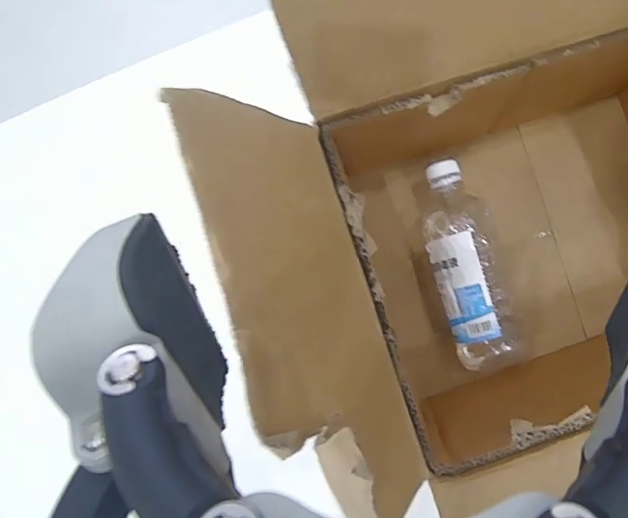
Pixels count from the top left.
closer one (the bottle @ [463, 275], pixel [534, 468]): pixel [534, 468]
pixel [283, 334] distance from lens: 7.9 inches
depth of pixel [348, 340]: 9.8 inches
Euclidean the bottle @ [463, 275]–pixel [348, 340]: 6.4 inches
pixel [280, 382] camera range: 7.6 inches
